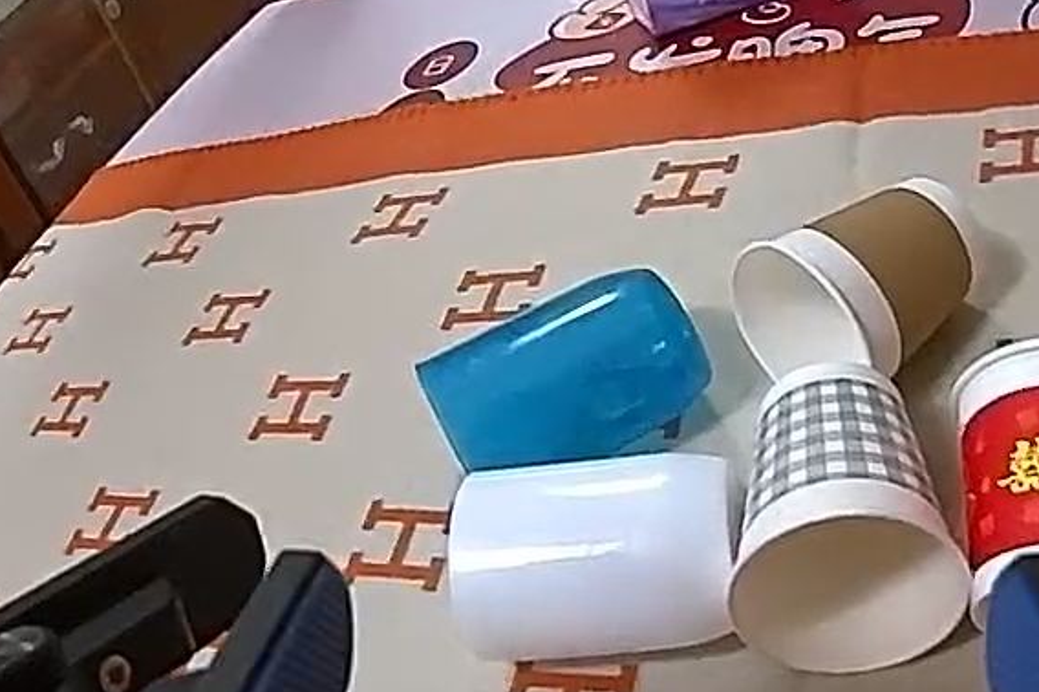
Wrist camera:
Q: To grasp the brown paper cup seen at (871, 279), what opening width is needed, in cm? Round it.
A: 6
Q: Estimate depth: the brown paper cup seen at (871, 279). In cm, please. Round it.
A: 39
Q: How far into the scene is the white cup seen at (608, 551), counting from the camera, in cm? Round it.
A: 34
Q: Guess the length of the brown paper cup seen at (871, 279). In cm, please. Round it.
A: 9
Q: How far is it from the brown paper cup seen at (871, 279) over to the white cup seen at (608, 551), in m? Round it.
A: 0.13
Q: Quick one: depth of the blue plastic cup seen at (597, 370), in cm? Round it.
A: 41
